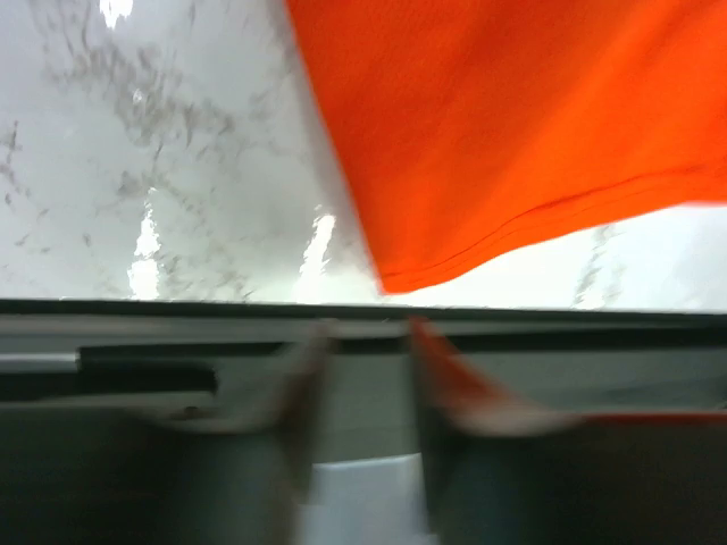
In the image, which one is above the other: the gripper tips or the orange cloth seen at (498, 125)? The orange cloth seen at (498, 125).
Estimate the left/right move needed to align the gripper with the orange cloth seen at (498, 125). Right: 37 millimetres.
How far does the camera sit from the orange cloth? Roughly 123 millimetres.
